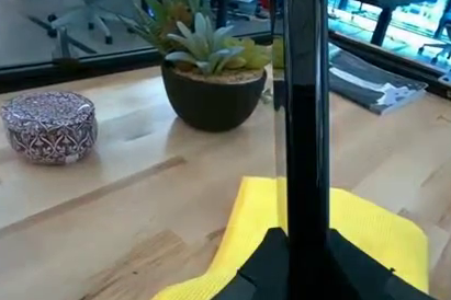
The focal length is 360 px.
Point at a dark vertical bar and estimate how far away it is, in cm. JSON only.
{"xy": [306, 158], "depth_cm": 8.8}
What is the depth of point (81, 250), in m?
0.23
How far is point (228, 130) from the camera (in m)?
0.39
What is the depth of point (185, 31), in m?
0.31
